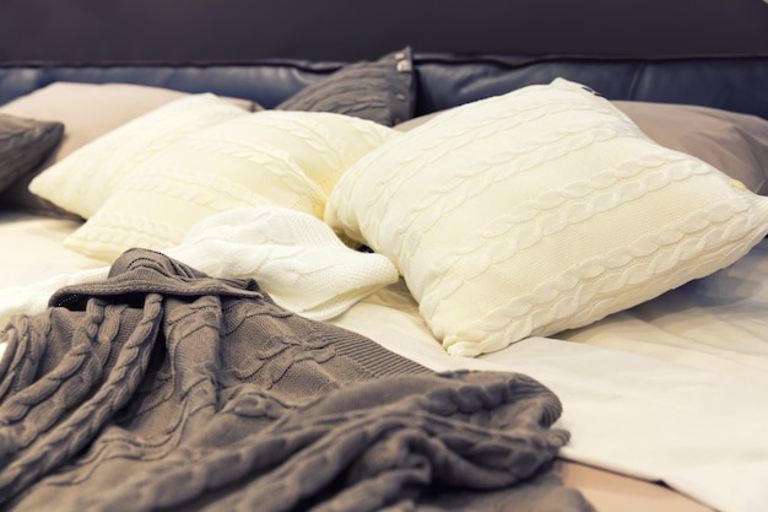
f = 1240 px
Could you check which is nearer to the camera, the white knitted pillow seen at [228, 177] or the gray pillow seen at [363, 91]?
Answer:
white knitted pillow
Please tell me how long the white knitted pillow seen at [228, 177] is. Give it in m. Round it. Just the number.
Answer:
0.5
